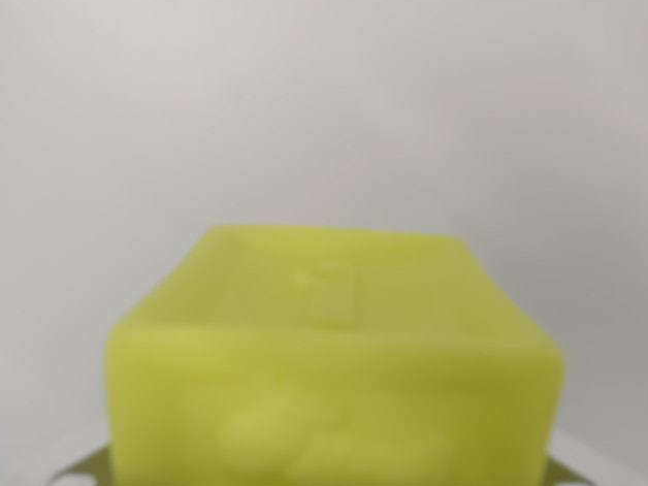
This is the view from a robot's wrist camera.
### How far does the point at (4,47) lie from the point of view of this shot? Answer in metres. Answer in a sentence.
The estimated depth of the point at (4,47) from the camera is 0.335 metres.

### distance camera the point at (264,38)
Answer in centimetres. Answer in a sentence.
Relative to the camera, the point at (264,38) sits at a depth of 33.2 centimetres.

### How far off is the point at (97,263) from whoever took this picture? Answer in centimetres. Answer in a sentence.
In this image, the depth of the point at (97,263) is roughly 37.3 centimetres.

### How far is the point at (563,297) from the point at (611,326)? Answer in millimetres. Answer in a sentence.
The point at (563,297) and the point at (611,326) sit about 42 millimetres from each other.

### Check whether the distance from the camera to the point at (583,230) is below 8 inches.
no

